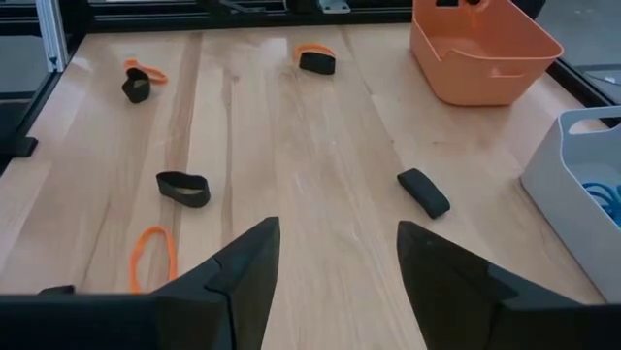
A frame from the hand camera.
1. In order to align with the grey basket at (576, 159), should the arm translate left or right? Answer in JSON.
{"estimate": "right"}
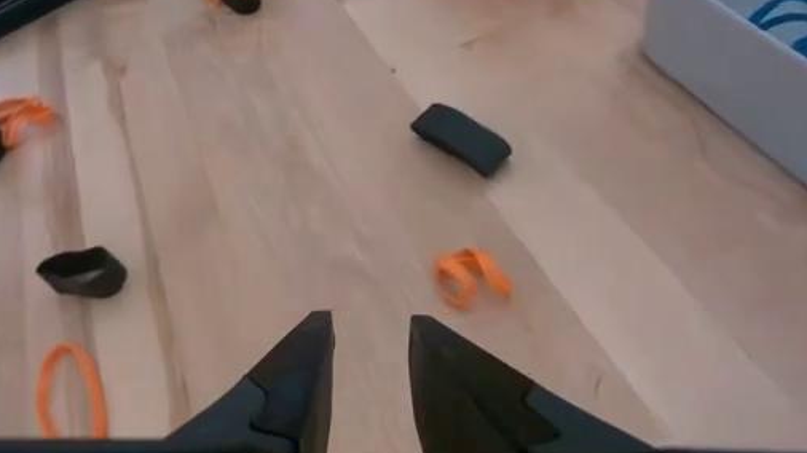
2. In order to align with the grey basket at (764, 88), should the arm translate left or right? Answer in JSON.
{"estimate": "right"}
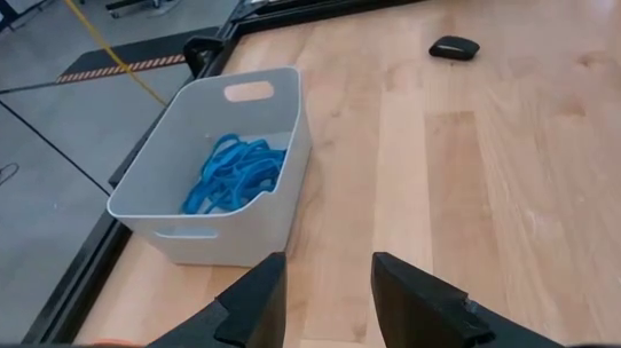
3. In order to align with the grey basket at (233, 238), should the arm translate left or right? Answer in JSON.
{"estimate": "left"}
